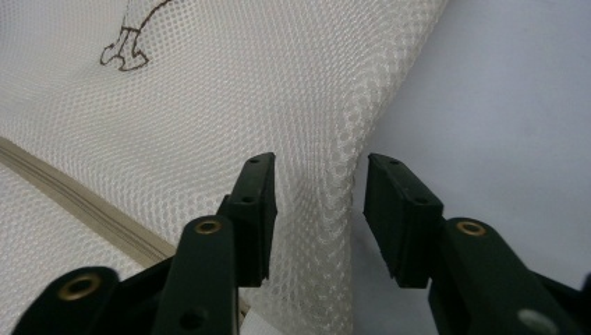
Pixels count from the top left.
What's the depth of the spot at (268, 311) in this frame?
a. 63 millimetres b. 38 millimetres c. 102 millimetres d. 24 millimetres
c
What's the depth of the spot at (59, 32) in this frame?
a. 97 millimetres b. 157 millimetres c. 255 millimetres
c
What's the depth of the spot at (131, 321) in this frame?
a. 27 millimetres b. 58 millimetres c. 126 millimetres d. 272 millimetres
b
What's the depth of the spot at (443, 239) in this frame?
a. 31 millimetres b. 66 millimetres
b
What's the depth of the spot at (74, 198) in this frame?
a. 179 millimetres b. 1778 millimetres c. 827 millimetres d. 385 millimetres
a
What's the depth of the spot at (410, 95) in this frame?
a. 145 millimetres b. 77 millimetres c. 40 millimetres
a
